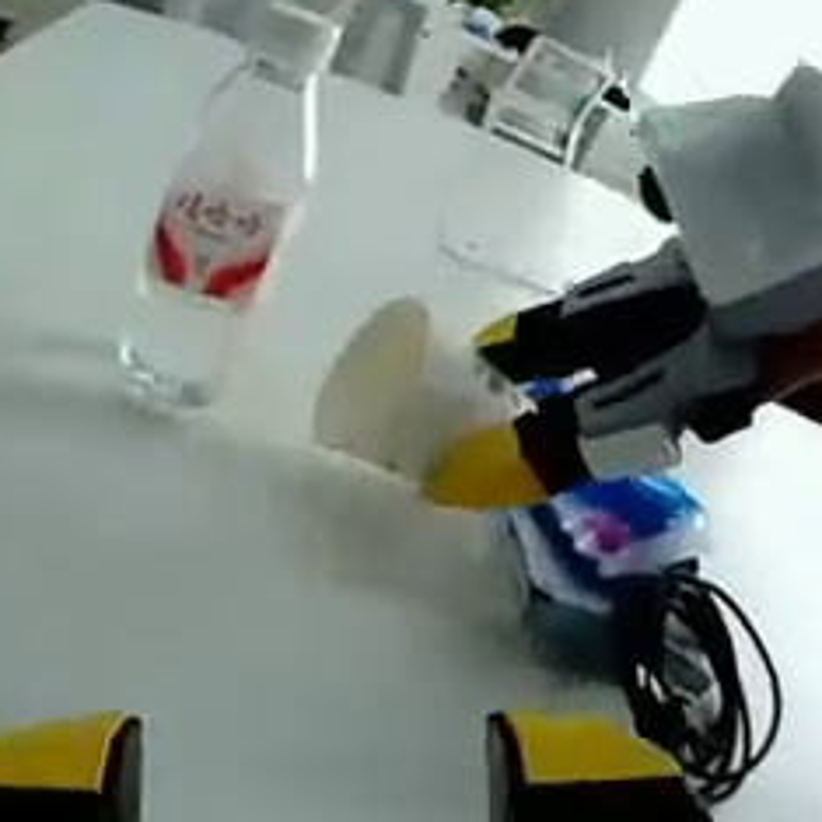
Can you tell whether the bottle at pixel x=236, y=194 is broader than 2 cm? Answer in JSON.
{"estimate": true}
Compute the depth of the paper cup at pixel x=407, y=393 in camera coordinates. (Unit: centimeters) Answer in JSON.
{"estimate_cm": 26.0}
